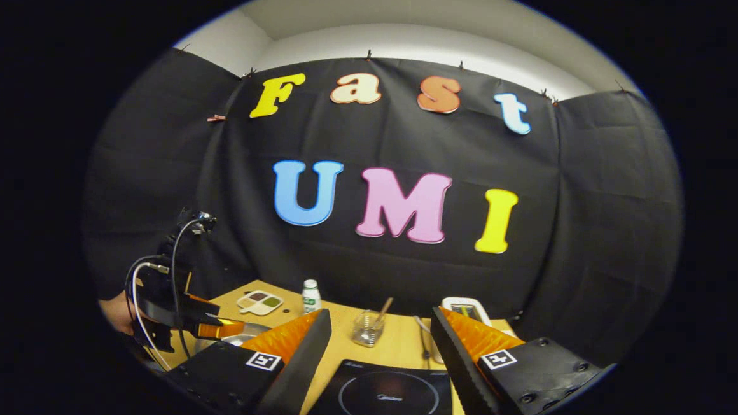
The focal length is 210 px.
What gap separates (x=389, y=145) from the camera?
86.5cm

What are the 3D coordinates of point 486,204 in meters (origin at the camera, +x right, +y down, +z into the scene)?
(0.508, -0.021, 0.783)

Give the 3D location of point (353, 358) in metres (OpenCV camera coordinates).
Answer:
(-0.053, 0.480, 0.426)

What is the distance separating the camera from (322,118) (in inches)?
35.61

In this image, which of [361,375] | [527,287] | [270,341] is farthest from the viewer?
[527,287]

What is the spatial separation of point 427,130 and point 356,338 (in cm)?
96.4

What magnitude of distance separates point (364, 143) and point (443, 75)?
63.2cm

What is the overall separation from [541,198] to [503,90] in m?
0.702

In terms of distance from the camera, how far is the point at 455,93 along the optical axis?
812mm

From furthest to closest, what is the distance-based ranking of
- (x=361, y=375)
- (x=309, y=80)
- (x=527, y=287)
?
(x=309, y=80) > (x=527, y=287) > (x=361, y=375)

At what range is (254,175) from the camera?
2.877 ft

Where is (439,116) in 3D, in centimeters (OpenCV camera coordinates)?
(32.0, -48.5, 82.5)

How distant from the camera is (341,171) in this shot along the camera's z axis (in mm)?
896

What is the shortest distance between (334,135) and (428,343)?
1.030 metres

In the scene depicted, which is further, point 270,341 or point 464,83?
point 464,83

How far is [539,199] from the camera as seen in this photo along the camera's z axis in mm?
730

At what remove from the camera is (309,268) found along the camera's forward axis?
913 mm

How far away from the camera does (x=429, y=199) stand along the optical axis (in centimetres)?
83.2

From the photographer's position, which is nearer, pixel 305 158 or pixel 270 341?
pixel 270 341

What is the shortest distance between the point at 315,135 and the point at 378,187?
42.0cm

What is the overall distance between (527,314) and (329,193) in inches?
49.46

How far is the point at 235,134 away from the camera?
2.766 ft

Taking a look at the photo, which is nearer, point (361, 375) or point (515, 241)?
point (361, 375)
